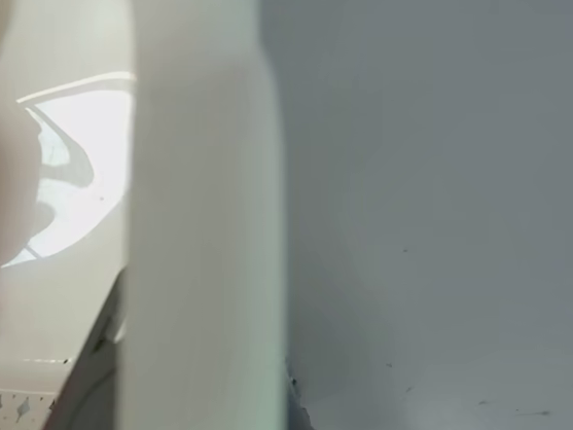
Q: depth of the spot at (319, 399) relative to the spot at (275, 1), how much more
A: 10.1 cm.
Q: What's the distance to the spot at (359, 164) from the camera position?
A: 42.2 cm.
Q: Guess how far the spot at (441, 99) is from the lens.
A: 41.9 cm.
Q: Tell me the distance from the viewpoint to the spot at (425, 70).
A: 41.2 cm.
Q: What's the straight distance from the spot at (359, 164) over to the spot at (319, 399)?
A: 22.1 cm.
